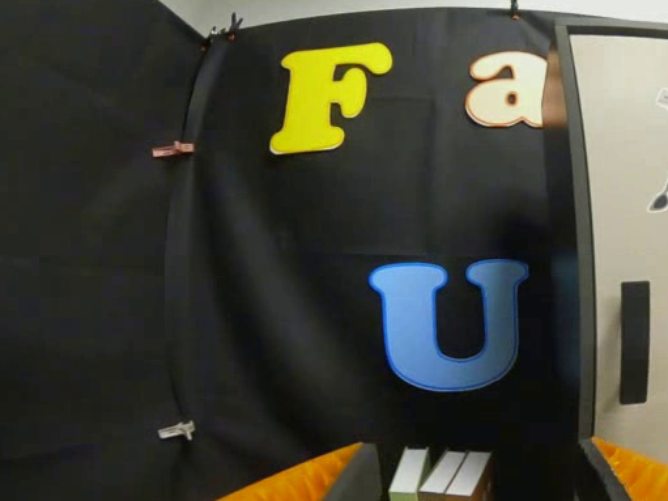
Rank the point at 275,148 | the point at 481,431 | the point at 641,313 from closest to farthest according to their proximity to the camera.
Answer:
the point at 641,313
the point at 481,431
the point at 275,148

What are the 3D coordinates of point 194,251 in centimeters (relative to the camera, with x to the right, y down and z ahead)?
(-33.1, 0.3, 94.5)

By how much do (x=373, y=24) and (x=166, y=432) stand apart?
1.20 metres

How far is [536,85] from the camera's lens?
81.9 centimetres

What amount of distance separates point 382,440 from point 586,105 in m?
0.84

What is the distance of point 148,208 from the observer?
883 millimetres

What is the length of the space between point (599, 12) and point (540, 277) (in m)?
0.84

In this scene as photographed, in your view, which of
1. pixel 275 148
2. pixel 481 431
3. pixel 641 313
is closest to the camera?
pixel 641 313

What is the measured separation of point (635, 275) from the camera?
34.7 cm

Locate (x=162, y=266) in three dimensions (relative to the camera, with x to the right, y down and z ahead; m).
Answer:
(-0.404, 0.039, 0.919)

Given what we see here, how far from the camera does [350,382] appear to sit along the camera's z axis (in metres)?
0.87

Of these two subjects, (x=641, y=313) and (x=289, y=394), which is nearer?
(x=641, y=313)

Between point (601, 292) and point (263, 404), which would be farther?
point (263, 404)

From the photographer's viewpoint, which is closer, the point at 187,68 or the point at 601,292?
the point at 601,292

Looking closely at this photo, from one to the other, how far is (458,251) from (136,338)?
719mm

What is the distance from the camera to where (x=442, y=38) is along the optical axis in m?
0.89

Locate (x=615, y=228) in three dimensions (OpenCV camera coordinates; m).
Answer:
(0.287, -0.027, 0.360)

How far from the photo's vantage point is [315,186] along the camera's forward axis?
3.013 ft

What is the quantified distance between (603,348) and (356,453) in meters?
0.35

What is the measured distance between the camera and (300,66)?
0.96 meters

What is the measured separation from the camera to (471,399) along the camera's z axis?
2.601 ft

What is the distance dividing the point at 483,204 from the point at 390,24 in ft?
1.93

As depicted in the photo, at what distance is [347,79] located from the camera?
0.92m
